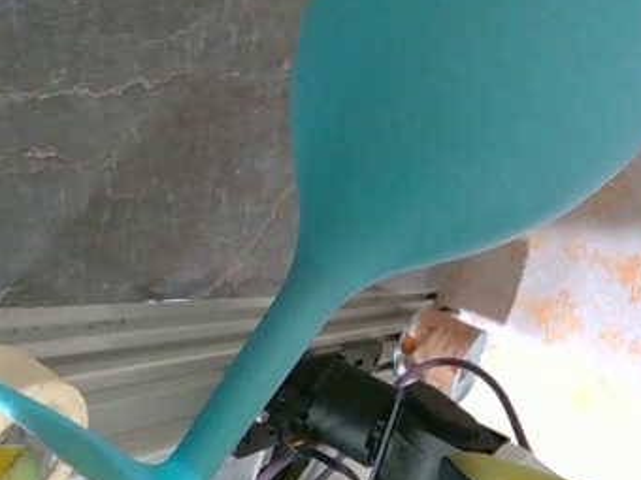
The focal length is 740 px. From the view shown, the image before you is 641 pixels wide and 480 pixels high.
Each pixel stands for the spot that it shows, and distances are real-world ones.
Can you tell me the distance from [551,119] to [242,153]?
28.3 cm

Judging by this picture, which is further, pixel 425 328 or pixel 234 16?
pixel 425 328

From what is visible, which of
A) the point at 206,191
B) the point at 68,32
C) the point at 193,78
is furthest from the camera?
the point at 206,191

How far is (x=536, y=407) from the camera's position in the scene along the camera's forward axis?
0.829 meters

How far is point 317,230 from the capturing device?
135 mm

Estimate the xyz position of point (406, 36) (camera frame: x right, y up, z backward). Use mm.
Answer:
(15, 36, -132)

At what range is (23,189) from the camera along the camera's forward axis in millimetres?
284

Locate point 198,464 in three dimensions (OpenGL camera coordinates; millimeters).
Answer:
(-19, -35, -116)

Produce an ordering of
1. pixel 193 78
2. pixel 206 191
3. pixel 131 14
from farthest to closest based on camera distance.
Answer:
pixel 206 191, pixel 193 78, pixel 131 14

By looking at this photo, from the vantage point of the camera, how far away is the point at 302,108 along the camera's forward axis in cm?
14.3

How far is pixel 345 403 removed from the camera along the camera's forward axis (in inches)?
21.24

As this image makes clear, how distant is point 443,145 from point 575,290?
0.723 metres

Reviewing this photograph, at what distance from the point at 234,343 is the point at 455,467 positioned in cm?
39.2

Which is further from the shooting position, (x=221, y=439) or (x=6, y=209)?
(x=6, y=209)

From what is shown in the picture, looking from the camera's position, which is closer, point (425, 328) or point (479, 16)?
point (479, 16)

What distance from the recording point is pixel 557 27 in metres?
0.129

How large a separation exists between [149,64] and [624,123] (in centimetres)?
23.0

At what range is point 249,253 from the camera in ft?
1.454

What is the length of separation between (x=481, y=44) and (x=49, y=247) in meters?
0.230

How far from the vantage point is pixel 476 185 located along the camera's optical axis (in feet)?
0.441

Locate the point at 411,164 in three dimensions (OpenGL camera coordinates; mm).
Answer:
(16, 13, -132)

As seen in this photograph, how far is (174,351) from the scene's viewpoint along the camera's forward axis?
1.372 feet

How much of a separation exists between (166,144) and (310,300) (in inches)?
9.25
